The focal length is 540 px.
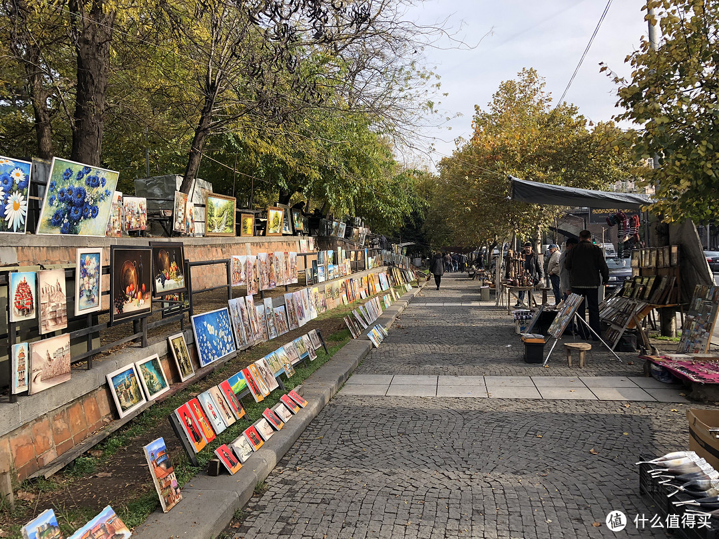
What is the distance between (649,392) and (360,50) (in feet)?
20.6

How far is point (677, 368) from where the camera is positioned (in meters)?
6.97

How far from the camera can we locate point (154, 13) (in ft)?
30.1

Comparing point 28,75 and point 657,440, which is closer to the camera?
point 657,440

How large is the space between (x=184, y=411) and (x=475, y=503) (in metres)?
2.49

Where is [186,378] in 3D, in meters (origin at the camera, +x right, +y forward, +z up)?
(-2.11, 6.57, -1.32)

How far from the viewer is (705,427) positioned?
387 centimetres

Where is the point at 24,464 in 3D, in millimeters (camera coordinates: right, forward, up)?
(-2478, 4008, -1442)

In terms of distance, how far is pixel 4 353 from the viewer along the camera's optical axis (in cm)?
434

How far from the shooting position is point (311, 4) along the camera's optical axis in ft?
23.8

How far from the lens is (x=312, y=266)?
14.0m

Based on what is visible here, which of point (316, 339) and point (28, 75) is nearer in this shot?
point (316, 339)

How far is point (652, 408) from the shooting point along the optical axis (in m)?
6.21

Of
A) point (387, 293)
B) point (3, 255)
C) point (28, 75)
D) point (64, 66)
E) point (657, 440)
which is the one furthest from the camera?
point (387, 293)

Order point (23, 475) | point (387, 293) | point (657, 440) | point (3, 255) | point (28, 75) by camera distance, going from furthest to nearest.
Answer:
point (387, 293), point (28, 75), point (3, 255), point (657, 440), point (23, 475)

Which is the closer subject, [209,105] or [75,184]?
[75,184]

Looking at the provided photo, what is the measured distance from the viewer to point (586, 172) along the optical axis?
20891 millimetres

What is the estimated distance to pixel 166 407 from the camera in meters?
6.02

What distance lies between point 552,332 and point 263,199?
53.9ft

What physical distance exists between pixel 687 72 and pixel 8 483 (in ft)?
27.1

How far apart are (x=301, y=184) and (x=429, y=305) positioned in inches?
255

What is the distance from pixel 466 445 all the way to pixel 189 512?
2.67 metres

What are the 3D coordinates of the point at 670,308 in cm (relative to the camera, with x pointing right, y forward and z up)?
(581, 1010, -73)
